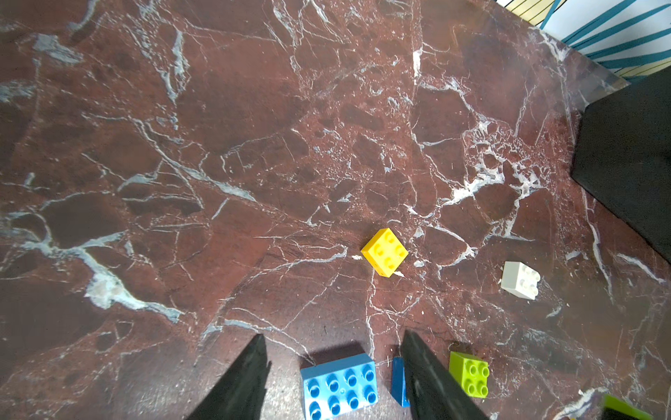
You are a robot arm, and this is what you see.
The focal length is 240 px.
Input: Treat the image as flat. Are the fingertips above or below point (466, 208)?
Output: Below.
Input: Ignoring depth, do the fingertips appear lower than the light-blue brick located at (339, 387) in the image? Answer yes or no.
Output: No.
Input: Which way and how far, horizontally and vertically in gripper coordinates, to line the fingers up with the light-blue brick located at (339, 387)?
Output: Right: 4mm / down: 120mm.
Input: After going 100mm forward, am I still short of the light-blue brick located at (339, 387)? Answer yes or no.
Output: No.
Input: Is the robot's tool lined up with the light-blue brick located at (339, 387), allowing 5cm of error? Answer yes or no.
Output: No.
